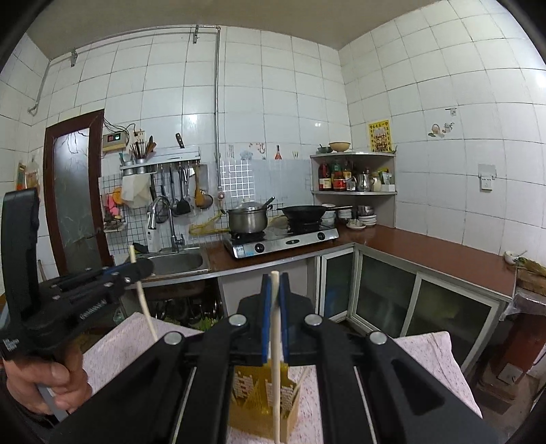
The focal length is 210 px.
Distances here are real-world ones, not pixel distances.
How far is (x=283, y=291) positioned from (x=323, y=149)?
1781mm

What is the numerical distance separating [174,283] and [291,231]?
79.7 cm

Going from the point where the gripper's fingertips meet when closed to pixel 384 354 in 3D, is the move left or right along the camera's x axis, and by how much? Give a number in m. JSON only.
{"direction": "right", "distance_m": 0.037}

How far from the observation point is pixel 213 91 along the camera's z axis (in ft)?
4.467

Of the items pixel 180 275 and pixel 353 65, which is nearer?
pixel 180 275

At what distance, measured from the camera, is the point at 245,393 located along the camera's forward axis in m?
0.321

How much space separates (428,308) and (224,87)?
2.056 metres

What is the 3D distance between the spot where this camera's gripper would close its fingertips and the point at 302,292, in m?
1.301

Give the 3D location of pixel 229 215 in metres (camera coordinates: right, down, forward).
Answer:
(-0.274, -0.055, 1.277)

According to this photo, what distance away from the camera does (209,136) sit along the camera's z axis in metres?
1.420

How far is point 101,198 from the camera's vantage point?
1.154 meters

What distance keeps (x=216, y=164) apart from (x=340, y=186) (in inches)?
39.28

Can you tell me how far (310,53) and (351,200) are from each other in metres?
1.603

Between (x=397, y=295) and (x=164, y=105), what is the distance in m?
2.069

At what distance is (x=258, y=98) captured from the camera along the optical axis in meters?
1.518

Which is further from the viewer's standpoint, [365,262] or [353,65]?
[353,65]

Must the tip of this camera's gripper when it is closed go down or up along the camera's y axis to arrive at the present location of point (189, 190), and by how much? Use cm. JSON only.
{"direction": "up", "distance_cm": 28.0}

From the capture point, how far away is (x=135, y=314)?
1.983 ft

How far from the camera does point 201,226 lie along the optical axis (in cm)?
146.1

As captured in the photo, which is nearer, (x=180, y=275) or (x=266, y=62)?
(x=180, y=275)

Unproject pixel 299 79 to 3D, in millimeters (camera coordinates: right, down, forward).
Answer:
(240, -1359, 1624)

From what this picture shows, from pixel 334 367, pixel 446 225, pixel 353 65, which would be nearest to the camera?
pixel 334 367

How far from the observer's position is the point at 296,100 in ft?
5.408

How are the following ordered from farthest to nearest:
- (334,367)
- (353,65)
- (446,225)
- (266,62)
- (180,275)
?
(353,65)
(266,62)
(446,225)
(180,275)
(334,367)

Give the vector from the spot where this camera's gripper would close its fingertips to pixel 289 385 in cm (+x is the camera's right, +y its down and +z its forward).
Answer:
(2.5, 23.1, 14.5)

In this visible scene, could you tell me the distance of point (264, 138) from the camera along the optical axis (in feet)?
5.233

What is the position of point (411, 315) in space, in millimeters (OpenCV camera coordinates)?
(785, 515, 927)
